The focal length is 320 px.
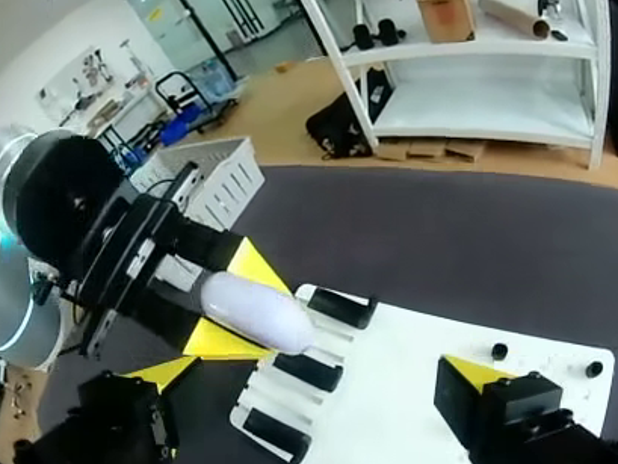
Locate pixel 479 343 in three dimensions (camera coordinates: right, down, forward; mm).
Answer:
(128, 84, 206)

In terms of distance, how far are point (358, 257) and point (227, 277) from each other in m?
0.20

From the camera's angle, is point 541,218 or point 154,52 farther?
point 154,52

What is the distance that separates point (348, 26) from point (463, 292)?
10.589 ft

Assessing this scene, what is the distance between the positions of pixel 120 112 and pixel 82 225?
4638 mm

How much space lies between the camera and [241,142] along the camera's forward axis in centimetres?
46.1

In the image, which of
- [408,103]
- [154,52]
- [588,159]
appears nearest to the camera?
[588,159]

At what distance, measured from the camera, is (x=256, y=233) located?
1.381ft

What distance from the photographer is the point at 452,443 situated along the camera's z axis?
0.17m

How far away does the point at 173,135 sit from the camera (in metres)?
3.23

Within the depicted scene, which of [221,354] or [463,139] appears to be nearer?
[221,354]

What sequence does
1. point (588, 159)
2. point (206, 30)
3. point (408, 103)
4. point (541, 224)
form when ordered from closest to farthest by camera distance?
point (541, 224) < point (588, 159) < point (408, 103) < point (206, 30)

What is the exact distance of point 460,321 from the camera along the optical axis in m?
0.23

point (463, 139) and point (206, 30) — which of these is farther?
point (206, 30)

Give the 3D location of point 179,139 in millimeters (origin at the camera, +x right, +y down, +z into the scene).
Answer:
(-1466, -1045, 3292)

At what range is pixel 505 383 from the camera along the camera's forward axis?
0.07 meters

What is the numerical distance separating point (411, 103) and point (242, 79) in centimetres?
311.7

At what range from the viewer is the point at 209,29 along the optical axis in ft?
11.50

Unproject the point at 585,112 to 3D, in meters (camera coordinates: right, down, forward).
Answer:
(1.286, -0.599, 1.006)

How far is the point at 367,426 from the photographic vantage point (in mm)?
205

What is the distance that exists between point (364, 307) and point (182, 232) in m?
0.15

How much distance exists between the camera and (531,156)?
119.5 cm

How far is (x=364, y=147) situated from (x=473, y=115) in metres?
0.61
